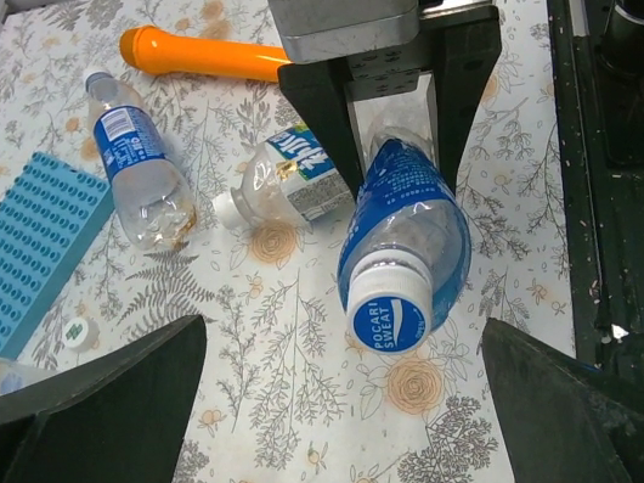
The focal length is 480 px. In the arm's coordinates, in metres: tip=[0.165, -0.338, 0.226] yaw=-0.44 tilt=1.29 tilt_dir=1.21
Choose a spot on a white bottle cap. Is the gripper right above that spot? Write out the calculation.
White bottle cap: pixel (389, 295)
Going straight down, the gripper lands at: (359, 343)
Gap right in the picture ≈ 0.014 m
Gap up in the picture ≈ 0.013 m
Picture right, in the arm's axes = (cos(yaw), sin(yaw)) = (cos(-0.44), sin(-0.44)) = (0.905, -0.426)
Picture up, in the arm's axes = (-sin(yaw), cos(yaw)) = (0.426, 0.905)
Move = gap right × picture right + gap up × picture up = 0.014 × (0.905, -0.426) + 0.013 × (0.426, 0.905) = (0.018, 0.006) m
New position = tip + move = (0.165, -0.338) + (0.018, 0.006) = (0.183, -0.332) m
Length of the move = √(0.018² + 0.006²) = 0.019 m
Lined up (within 0.02 m)? 0.019 < 0.02, so yes
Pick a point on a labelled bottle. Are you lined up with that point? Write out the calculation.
Labelled bottle: pixel (152, 194)
Going straight down, the gripper lands at: (359, 343)
Gap right in the picture ≈ -0.215 m
Gap up in the picture ≈ 0.176 m
Picture right, in the arm's axes = (cos(yaw), sin(yaw)) = (cos(-0.44), sin(-0.44)) = (0.905, -0.426)
Picture up, in the arm's axes = (-sin(yaw), cos(yaw)) = (0.426, 0.905)
Move = gap right × picture right + gap up × picture up = -0.215 × (0.905, -0.426) + 0.176 × (0.426, 0.905) = (-0.120, 0.251) m
New position = tip + move = (0.165, -0.338) + (-0.120, 0.251) = (0.045, -0.087) m
Length of the move = √((-0.120)² + 0.251²) = 0.278 m
Lined up (within 0.02 m)? 0.278 ≥ 0.02, so no
